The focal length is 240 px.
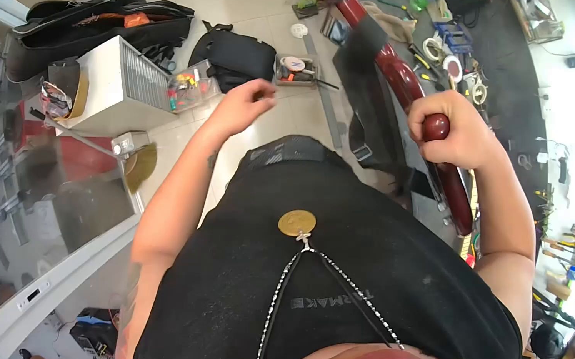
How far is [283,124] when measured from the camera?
1.438m

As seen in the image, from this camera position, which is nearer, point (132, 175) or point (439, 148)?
point (439, 148)

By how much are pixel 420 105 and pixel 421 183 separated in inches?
19.30

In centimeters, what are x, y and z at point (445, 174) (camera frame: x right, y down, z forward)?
(25.9, -0.6, 32.5)

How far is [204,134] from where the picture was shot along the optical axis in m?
0.383

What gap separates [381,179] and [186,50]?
5.325 ft

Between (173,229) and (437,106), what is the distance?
15.31 inches

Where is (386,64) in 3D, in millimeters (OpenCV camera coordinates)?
(170, -197, 345)

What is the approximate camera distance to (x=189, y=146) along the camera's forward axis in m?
0.382

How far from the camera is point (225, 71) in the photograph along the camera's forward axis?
129.7 cm

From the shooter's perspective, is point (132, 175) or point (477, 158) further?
point (132, 175)

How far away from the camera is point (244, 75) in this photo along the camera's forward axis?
1293 millimetres

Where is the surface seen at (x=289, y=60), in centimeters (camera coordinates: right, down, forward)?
(1.2, -70.7, 127.7)

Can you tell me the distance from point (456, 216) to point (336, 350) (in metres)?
0.344

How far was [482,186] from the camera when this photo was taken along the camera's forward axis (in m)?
0.249

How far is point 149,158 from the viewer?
4.356 feet

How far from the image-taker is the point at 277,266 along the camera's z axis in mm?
212

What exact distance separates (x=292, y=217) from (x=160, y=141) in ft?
4.575

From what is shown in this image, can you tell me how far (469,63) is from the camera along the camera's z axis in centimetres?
74.0

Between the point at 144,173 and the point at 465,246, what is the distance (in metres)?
1.824
